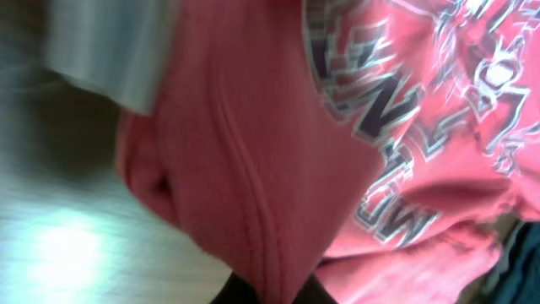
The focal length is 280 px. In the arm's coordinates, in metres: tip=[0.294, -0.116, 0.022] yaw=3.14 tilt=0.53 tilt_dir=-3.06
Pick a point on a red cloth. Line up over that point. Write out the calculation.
Red cloth: pixel (396, 100)
Where the gripper would land: (231, 201)
Offset right in the picture: about 0.095 m
Offset up in the picture: about 0.035 m
Picture right, in the arm's axes = (cos(yaw), sin(yaw)) = (cos(3.14), sin(3.14)) = (-1.000, 0.002)
Picture up, in the arm's axes = (-sin(yaw), cos(yaw)) = (-0.002, -1.000)
Move = offset right * picture right + offset up * picture up = 0.095 * (-1.000, 0.002) + 0.035 * (-0.002, -1.000) = (-0.095, -0.035) m
Goal = tip + move = (0.294, -0.116) + (-0.095, -0.035) = (0.199, -0.151) m
Length of the move = sqrt((-0.095)^2 + (-0.035)^2) = 0.101 m
Lined up before the move (within 0.02 m)? 0.101 >= 0.02, so no
